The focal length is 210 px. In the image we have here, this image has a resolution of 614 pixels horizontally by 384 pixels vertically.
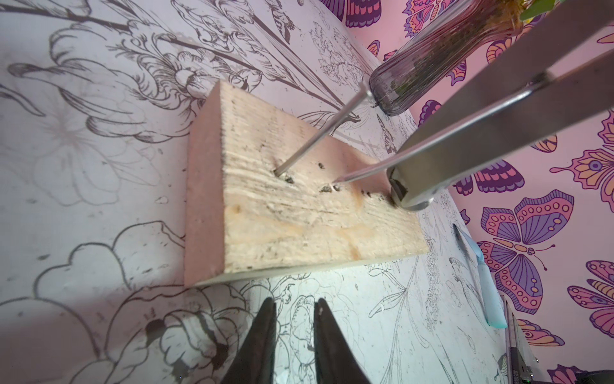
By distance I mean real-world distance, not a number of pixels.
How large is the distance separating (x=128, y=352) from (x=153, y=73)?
12.5cm

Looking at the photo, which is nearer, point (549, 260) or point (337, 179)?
point (337, 179)

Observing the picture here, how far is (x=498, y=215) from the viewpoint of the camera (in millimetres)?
596

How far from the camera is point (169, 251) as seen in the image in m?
0.094

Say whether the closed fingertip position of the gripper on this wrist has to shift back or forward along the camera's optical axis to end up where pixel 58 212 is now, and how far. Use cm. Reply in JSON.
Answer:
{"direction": "back", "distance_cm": 2.0}

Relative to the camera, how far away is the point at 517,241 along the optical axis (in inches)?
22.56

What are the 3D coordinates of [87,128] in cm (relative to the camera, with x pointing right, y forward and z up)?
(-8.8, 9.1, 2.3)

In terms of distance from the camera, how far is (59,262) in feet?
0.234

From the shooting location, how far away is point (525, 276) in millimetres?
566

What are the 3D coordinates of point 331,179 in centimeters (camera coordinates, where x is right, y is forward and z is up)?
(2.1, 13.1, 0.5)

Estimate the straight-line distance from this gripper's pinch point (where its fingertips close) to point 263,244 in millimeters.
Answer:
36

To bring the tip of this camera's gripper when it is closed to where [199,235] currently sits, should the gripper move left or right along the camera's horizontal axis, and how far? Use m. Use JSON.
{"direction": "left", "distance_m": 0.040}

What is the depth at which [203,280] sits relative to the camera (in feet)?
0.260

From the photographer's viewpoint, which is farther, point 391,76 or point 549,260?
point 549,260

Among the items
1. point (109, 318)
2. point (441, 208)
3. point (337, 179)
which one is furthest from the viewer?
point (441, 208)

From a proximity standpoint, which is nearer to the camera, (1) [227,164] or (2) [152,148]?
(1) [227,164]

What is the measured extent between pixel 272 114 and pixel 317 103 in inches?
6.01

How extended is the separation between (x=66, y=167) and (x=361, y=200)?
0.148 metres

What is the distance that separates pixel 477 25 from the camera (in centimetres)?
34.4

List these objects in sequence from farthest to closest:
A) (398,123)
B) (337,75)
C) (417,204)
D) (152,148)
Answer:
(398,123) > (337,75) > (417,204) > (152,148)

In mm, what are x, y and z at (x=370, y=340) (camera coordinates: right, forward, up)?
(55, 161, -107)

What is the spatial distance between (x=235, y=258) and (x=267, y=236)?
0.59 inches

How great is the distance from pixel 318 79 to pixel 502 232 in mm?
667

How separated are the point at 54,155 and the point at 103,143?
0.052 feet

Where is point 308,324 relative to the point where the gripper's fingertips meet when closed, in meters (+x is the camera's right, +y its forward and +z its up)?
(0.007, 0.033, -0.026)

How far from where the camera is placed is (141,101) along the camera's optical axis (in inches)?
4.35

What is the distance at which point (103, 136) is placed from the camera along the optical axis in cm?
9.4
